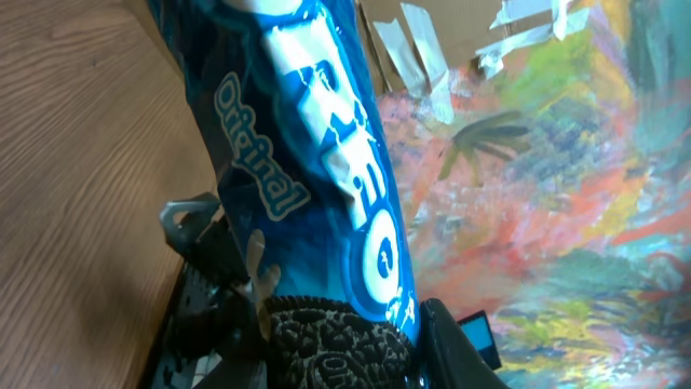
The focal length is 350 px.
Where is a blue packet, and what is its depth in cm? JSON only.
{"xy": [270, 55], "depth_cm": 6.7}
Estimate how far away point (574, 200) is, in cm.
122.0
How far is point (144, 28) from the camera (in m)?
0.748
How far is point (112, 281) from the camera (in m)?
0.471
